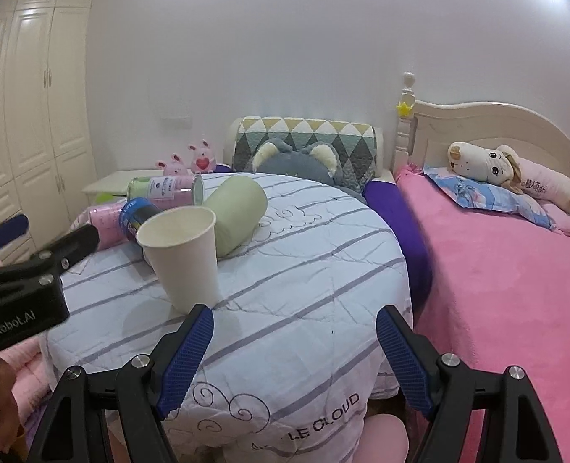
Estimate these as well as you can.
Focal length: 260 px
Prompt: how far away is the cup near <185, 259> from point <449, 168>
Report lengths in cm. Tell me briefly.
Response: Roughly 122.0 centimetres in a straight line.

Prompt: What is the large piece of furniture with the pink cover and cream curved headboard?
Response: It is a bed.

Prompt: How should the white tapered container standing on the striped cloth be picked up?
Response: Grip its sides gently and lift straight up.

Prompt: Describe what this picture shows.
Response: Black gripper parts frame a bedroom where a white tapered container and several cylindrical items rest on a striped, cloth-covered surface, with beds and plush toys behind.

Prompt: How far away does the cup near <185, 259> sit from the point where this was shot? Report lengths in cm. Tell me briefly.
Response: I'd estimate 19.2 centimetres.

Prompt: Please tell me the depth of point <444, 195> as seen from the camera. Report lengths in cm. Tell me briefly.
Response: Maybe 92.1 centimetres.

